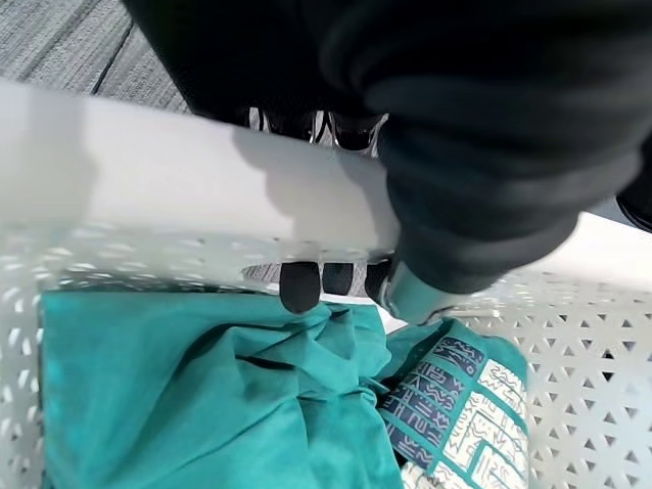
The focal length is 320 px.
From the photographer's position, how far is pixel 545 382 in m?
0.21

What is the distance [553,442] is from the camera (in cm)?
19.5

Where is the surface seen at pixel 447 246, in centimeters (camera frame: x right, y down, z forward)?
(2.5, 0.0, 6.6)

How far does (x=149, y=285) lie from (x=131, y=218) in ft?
0.30

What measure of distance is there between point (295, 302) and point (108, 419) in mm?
85

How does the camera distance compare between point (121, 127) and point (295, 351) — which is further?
point (295, 351)

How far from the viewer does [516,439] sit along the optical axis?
189mm

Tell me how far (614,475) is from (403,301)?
7.69 inches

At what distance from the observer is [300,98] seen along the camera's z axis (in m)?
0.07

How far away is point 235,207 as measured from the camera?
0.07m

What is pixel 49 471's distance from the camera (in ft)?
0.38

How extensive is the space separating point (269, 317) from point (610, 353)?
0.20 metres

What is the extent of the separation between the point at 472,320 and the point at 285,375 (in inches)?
6.70

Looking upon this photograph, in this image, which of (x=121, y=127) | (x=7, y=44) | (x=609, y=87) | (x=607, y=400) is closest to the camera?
(x=609, y=87)

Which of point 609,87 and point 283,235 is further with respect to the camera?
point 283,235

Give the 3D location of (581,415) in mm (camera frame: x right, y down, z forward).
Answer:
(159, 107, 190)

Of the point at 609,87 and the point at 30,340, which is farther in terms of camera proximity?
the point at 30,340

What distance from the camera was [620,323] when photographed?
186 millimetres

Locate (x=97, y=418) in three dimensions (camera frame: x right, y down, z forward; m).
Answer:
(-0.085, 0.065, 0.117)

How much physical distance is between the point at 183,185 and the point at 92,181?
0.02 metres

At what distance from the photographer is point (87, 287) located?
13.3 cm

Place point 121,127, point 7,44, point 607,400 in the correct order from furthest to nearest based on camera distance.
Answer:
1. point 7,44
2. point 607,400
3. point 121,127

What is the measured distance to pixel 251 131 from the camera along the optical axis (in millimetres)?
71
